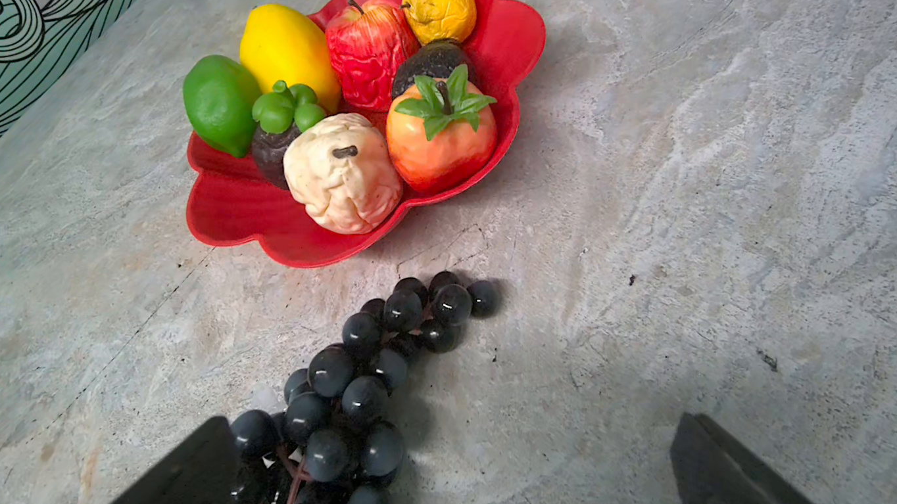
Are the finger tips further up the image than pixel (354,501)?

yes

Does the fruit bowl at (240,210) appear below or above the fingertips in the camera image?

above

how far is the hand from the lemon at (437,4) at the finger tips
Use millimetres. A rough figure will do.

265

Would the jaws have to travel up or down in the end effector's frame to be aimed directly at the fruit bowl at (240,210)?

down

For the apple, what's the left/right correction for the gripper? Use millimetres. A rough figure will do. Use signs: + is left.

+51

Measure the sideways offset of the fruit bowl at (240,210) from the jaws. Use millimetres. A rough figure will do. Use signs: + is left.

+137

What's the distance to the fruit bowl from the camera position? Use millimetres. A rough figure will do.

291

